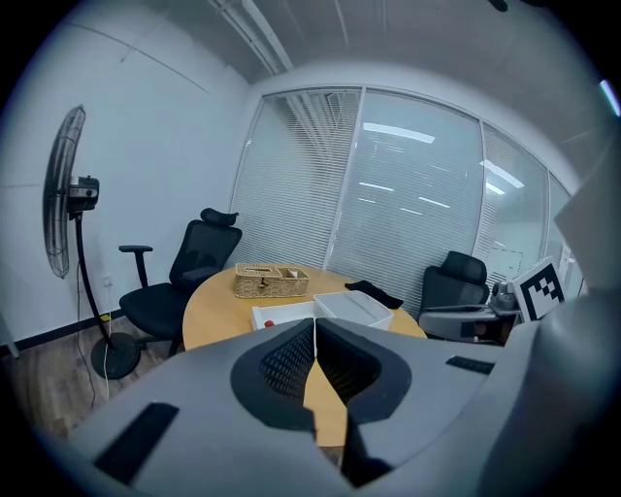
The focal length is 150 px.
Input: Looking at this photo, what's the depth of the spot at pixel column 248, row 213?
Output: 1280 mm from the camera.
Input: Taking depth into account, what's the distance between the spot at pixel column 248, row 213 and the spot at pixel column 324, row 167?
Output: Around 780 mm.
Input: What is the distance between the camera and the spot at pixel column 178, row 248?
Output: Depth: 1028 mm.
